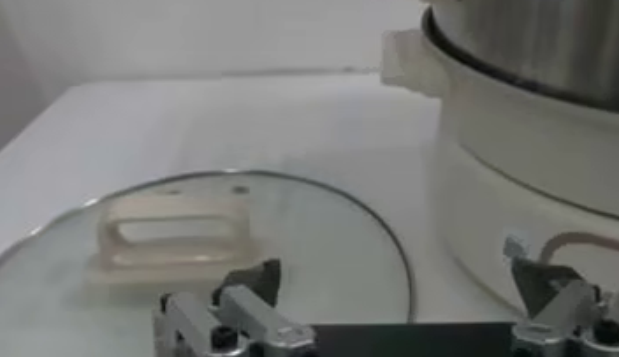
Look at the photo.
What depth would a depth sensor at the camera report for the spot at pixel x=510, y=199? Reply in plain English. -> Depth: 0.307 m.
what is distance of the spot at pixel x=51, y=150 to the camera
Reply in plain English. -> Roughly 0.572 m from the viewpoint.
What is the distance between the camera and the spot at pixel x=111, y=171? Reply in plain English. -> Around 0.529 m.
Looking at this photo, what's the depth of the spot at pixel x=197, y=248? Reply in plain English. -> 0.368 m.
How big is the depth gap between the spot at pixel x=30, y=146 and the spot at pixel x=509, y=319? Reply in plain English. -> The gap is 0.240 m.
